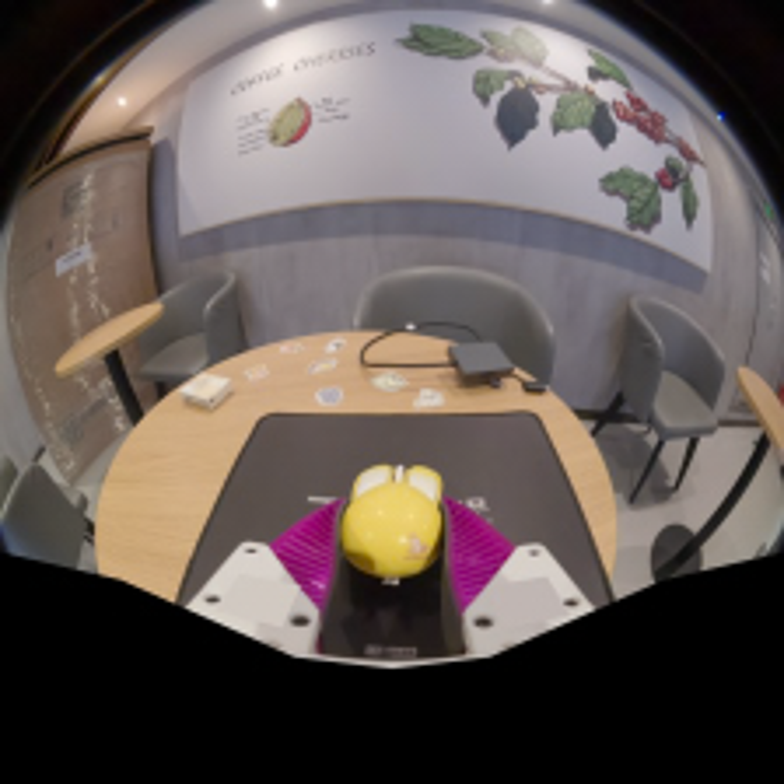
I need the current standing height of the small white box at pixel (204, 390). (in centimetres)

It's 2.1 centimeters tall.

